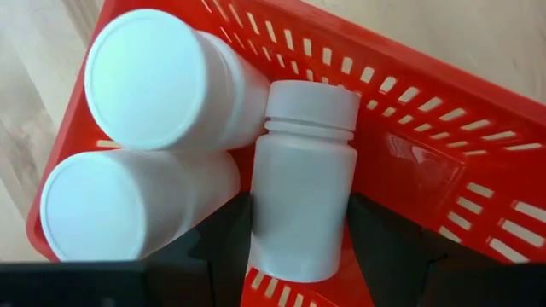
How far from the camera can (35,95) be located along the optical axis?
0.596ft

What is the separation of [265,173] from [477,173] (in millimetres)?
106

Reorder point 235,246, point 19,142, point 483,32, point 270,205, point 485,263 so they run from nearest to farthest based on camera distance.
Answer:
point 485,263 < point 235,246 < point 270,205 < point 483,32 < point 19,142

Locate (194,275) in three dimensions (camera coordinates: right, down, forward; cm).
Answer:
(-1.4, 2.1, 4.9)

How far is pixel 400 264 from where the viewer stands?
0.227ft

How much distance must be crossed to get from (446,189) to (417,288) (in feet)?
0.320

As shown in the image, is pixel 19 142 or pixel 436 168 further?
pixel 19 142

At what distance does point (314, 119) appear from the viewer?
0.310 ft

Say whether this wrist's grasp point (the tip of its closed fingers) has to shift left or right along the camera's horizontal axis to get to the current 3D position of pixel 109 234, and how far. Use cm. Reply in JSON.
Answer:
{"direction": "left", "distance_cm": 6.0}

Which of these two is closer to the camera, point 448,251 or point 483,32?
point 448,251

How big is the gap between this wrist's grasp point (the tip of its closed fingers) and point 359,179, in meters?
0.055

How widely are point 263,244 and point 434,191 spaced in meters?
0.098

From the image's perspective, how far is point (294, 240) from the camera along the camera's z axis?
9.6 cm

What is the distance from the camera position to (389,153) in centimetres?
14.6

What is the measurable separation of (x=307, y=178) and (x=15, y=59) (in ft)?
0.705

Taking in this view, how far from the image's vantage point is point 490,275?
0.044 m

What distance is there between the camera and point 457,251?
6.2 cm

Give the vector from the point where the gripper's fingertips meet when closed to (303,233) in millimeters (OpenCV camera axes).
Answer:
(0, 8, -14)

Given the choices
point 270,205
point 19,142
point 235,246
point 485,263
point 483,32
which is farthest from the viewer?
point 19,142

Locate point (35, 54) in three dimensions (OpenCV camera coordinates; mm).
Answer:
(-156, -66, 178)

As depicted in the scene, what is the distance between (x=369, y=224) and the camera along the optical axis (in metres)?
0.085

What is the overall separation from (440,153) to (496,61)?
2.03 inches

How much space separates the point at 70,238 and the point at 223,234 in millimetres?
52

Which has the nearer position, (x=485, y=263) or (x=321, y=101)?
(x=485, y=263)

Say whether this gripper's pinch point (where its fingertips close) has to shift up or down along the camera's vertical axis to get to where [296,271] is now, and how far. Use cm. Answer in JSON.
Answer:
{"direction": "down", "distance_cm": 2.2}

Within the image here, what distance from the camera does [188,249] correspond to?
0.062m

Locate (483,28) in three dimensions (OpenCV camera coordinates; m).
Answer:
(0.102, -0.062, 0.134)
